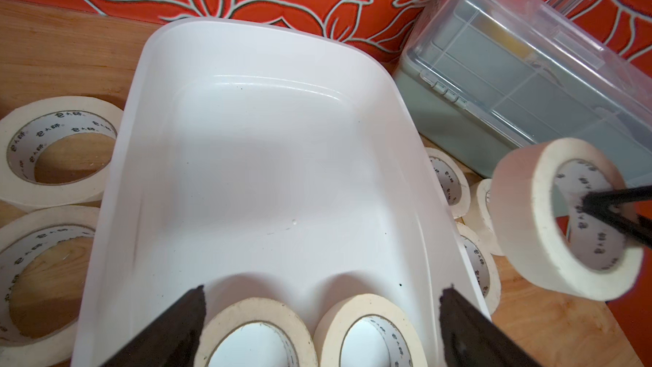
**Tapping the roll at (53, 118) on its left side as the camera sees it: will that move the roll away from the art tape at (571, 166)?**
no

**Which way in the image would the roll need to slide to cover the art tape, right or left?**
right

